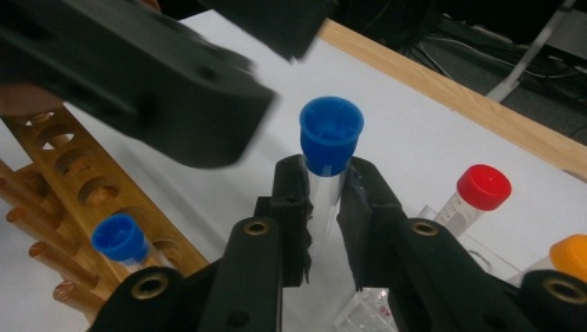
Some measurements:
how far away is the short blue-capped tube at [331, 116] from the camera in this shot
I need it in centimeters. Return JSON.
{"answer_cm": 6.7}
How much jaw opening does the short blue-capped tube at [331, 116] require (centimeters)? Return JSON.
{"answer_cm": 1.2}
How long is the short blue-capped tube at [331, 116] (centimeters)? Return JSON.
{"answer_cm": 1.9}
